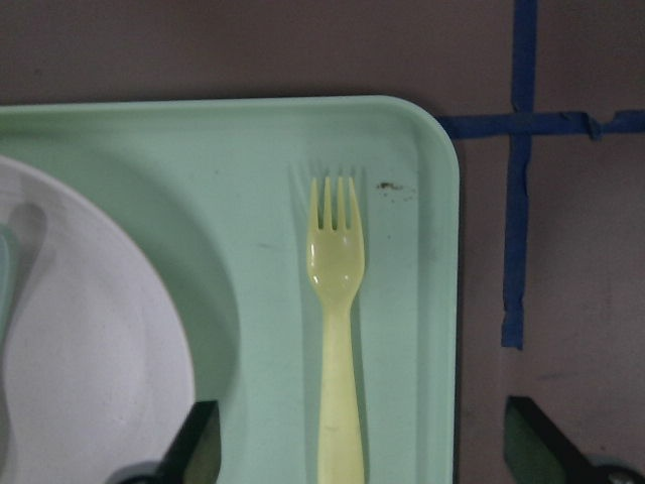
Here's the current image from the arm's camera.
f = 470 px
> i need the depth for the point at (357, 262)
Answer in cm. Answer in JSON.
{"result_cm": 21}
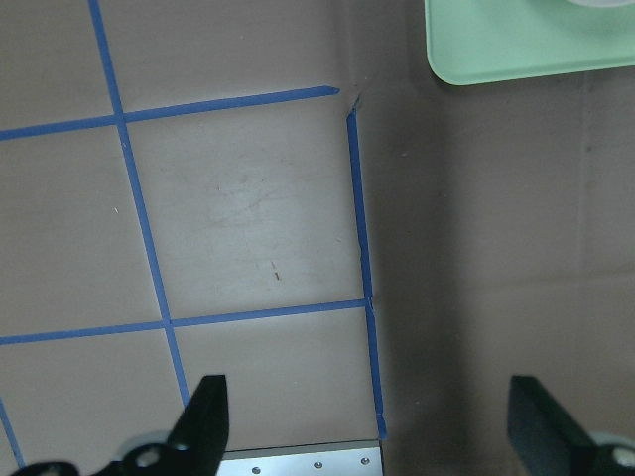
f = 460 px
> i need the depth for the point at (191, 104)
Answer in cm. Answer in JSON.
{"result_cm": 48}
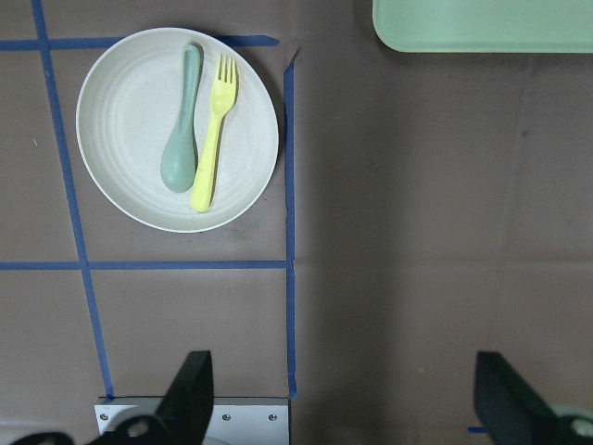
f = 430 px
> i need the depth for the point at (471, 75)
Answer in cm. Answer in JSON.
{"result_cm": 44}
